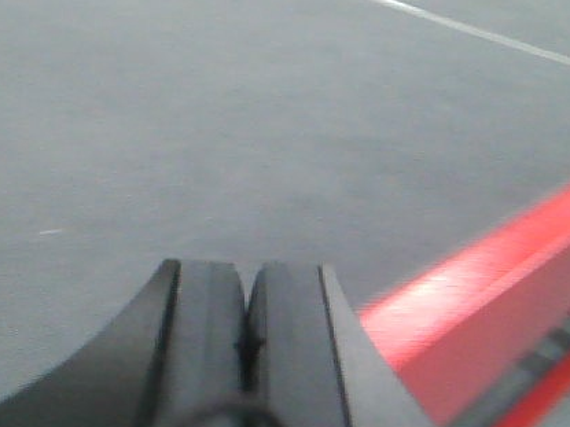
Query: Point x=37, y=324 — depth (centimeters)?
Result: 29.8 cm
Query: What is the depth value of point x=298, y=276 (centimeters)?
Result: 11.7 cm
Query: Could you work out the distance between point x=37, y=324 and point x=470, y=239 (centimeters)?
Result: 24.4 cm
